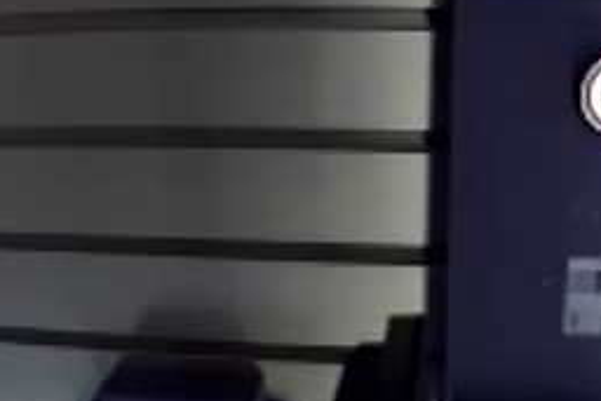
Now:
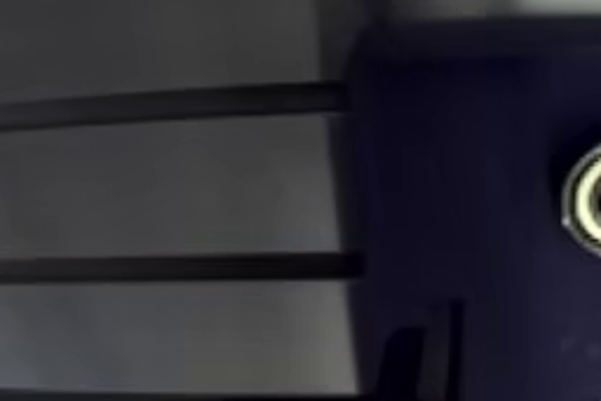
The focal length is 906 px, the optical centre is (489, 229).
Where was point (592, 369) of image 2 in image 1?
[596, 230]
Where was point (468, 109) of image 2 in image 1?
[524, 32]
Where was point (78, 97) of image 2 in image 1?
[249, 8]
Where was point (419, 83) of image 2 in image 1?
[493, 12]
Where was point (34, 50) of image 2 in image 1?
out of view
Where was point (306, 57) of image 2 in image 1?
out of view
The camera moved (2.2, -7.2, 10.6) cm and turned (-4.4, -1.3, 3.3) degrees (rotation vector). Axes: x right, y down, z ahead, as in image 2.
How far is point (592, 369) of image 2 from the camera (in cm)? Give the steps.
Match in image 1: (596, 230)
Lens distortion: small
With the camera's turn undone = (596, 230) rotated by (4.4, 1.3, -3.3) degrees = (615, 153)
Disparity in y = 153 - 369 = -216 px
Pixels from centre = 153 - 229 = -76 px
Depth = (focal length · move down - pixels from centre · move ahead) / disparity = (906 · (-7.2) - (-76) · 10.6) / (-216) = (-6523.2 - (-805.6)) / (-216) = -5717.6 / (-216) = 26.5 cm
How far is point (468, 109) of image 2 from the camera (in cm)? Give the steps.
Match in image 1: (524, 32)
Lens distortion: small
With the camera's turn undone = (524, 32) rotated by (4.4, 1.3, -3.3) degrees = (532, -45)
Disparity in y = -45 - 109 = -154 px
Pixels from centre = -45 - 229 = -274 px
Depth = (focal length · move down - pixels from centre · move ahead) / disparity = (906 · (-7.2) - (-274) · 10.6) / (-154) = (-6523.2 - (-2904.4)) / (-154) = -3618.8 / (-154) = 23.5 cm
